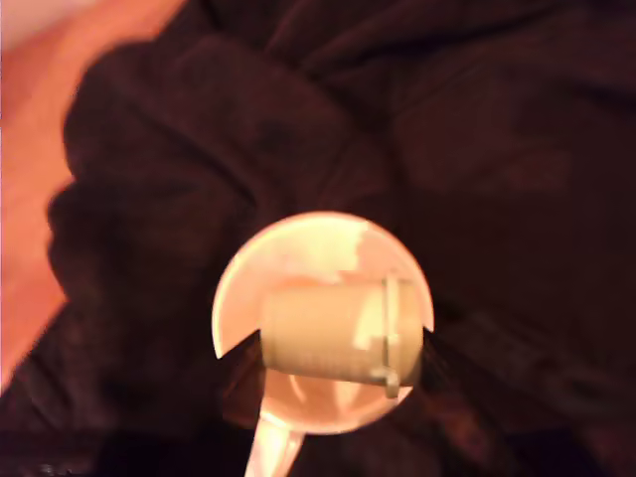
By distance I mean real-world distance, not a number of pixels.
Judging from the image, how far is point 371,188 from point 121,248?
Around 13.4 centimetres, point to point.
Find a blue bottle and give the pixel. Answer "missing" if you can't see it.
missing
Point to the coffee capsule. Answer "missing" if you can't see it.
332,332
So how far away from us is point 572,193 in this picture?
25.4 centimetres.
